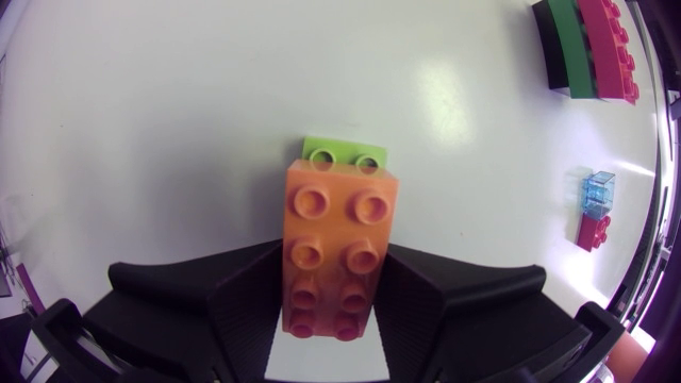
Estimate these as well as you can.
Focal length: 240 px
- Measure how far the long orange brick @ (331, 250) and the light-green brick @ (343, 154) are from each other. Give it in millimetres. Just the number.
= 35
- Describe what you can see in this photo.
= A black two-fingered gripper holds an orange toy brick over a white surface, with a light-green brick just beyond it. To the right are a group of black, green and red bricks and, below it, a small translucent blue brick beside a red one.
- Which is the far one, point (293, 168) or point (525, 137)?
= point (525, 137)
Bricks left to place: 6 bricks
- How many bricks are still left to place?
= There are 6 bricks left to place.
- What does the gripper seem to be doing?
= Handling or stacking toy bricks
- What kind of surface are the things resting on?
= They are on a smooth, shiny white surface.
